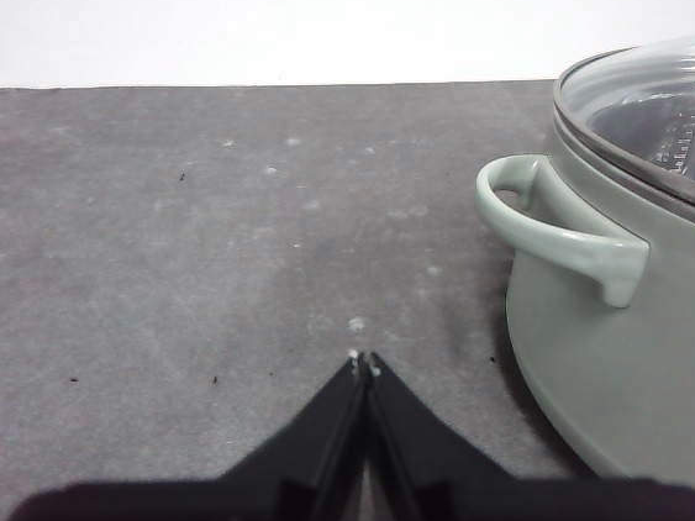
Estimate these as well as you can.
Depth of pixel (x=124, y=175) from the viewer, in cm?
50.9 cm
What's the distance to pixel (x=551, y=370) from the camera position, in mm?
234 mm
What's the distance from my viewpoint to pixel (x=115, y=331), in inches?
13.0 in
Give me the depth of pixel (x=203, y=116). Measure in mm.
634 mm
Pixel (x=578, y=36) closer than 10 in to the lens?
no
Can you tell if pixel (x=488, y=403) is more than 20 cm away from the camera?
yes
